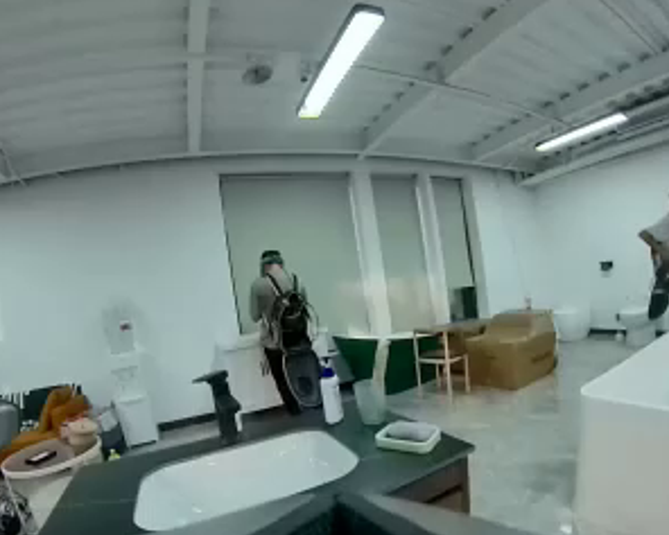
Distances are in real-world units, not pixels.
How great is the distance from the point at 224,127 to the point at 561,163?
177.34 inches

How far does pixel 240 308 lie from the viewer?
11.113 ft

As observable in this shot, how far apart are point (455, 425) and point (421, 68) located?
288.1 cm

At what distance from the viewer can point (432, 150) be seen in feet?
13.885

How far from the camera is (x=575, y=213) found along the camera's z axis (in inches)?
171.47

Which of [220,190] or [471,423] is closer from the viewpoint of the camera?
[471,423]

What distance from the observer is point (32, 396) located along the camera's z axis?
238.3cm

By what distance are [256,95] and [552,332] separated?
3.525 metres

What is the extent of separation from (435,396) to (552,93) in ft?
10.891

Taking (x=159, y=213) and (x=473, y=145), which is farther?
(x=473, y=145)

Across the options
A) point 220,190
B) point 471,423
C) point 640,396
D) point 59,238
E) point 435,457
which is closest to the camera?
point 435,457

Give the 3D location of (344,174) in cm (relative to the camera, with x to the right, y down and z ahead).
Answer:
(12.1, -112.4, 412.4)

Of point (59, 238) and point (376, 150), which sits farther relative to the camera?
point (376, 150)

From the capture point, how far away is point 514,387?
2680mm

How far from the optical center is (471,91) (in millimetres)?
2723

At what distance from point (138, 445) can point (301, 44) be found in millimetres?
3455

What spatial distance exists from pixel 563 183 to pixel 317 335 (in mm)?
4303

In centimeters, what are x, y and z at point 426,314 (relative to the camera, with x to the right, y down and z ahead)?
(117.6, 59.0, 423.1)

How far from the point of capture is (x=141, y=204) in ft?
10.160

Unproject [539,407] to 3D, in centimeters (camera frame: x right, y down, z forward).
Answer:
(158.0, 102.5, 220.9)

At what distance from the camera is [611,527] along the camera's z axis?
86.9cm

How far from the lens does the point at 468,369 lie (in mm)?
3062

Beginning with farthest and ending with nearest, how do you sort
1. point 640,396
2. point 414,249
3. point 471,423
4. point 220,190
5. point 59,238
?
point 414,249
point 220,190
point 59,238
point 471,423
point 640,396
